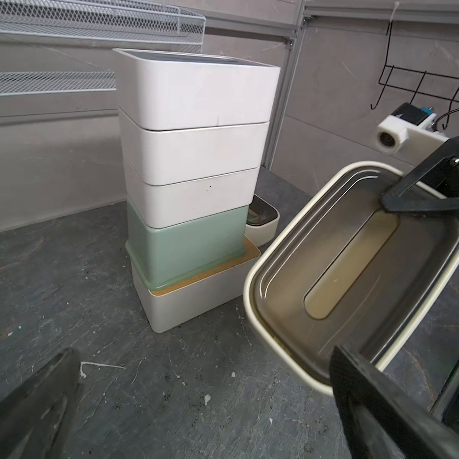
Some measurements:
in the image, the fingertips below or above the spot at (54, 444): above
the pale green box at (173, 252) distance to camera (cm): 36.4
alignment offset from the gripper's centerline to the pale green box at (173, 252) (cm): left: 4.7 / down: 11.5
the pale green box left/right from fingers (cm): left: 4.7
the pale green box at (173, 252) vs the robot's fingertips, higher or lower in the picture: higher
